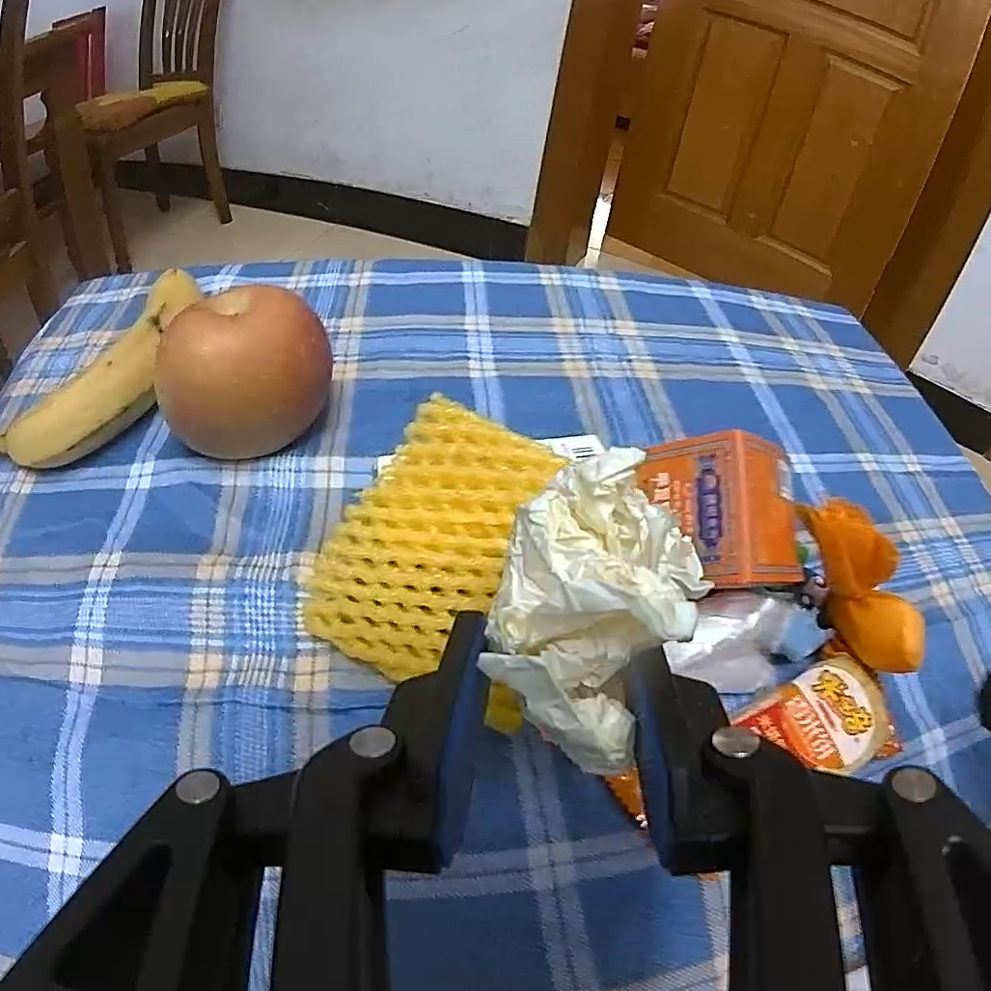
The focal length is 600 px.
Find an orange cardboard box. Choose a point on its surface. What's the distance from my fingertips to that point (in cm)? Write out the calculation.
Where the fingertips would meet: pixel (561, 633), depth ≈ 13.1 cm
Orange cardboard box: pixel (727, 481), depth ≈ 16.4 cm
Forward = object depth - fingertip depth = 16.4 - 13.1 = 3.3 cm
Right of the fingertips ≈ 4.7 cm
Down from the fingertips ≈ -3.4 cm
Distance = √(forward² + right² + down²) = √(3.3² + 4.7² + (-3.4)²) = 6.7 cm
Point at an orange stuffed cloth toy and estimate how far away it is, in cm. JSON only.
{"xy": [877, 625], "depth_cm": 16.8}
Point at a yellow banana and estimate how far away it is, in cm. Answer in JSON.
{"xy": [73, 421], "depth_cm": 18.0}
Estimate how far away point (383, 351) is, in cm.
27.5
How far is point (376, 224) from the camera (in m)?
1.465
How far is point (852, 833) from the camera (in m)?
0.060
